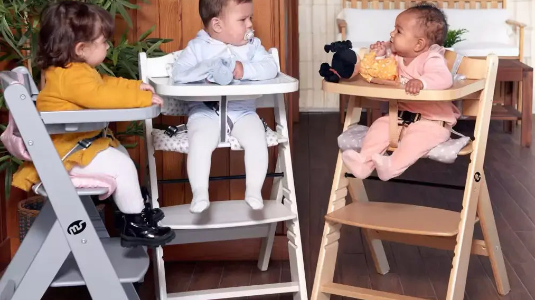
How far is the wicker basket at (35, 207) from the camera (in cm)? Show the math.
Edges: (18, 221), (104, 204)
Actual span ≈ 32.3 cm
Span in pixels = √((104 - 18)² + (221 - 204)²) = 88 px
Focal length ≈ 800 px
Depth = focal length × actual span / span in pixels = 800 × 32.3 / 88 = 293.6 cm
